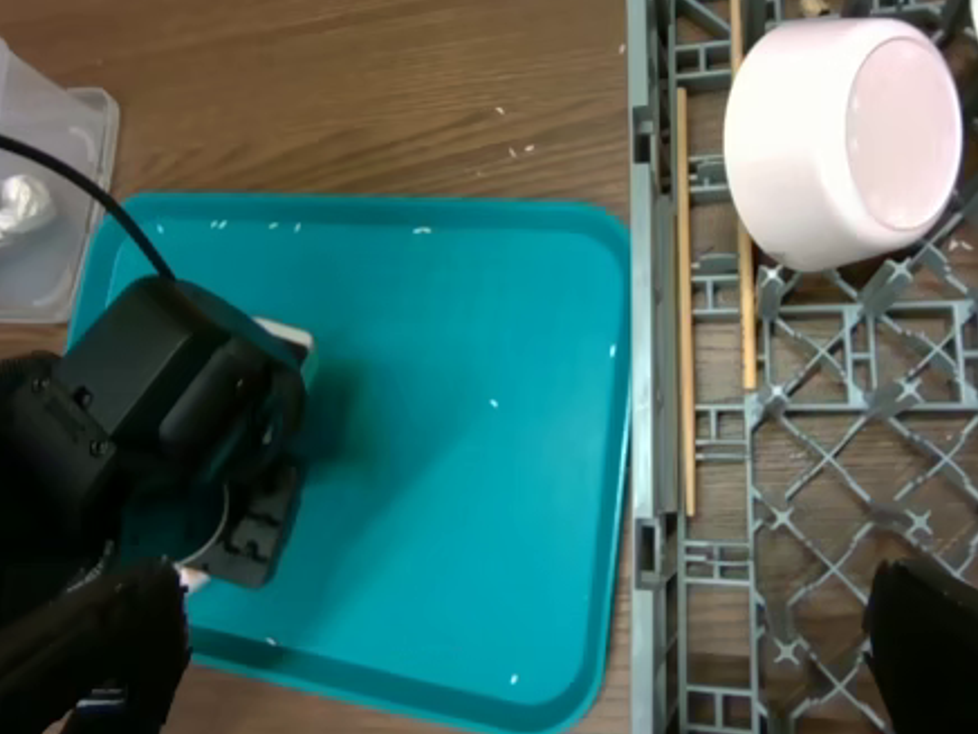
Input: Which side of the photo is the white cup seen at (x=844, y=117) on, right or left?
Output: Right.
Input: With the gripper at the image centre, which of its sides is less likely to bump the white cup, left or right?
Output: Left.
